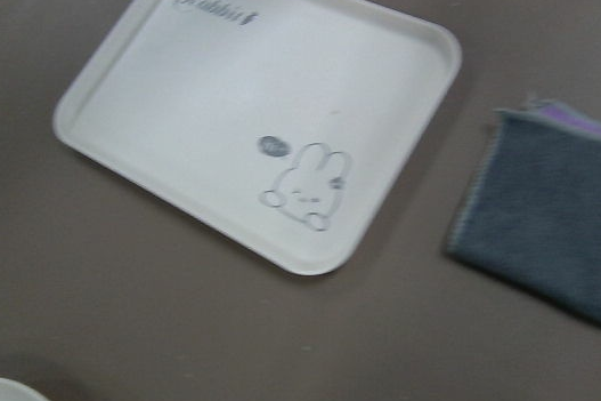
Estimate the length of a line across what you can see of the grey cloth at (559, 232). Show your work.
Real span ≈ 12.1 cm
Edge pixels: (536, 292), (599, 133)
Apparent span = √((599 - 536)² + (292 - 133)²) = 171 px
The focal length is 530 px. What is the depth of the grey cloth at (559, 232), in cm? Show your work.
Distance = focal length · real span / apparent span = 530 · 12.1 / 171 = 37.5 cm
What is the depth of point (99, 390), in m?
0.392
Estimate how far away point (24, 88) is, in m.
0.508
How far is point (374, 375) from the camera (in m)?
0.354
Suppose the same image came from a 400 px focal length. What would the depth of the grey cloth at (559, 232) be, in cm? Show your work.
Distance = focal length · real span / apparent span = 400 · 12.1 / 171 = 28.3 cm
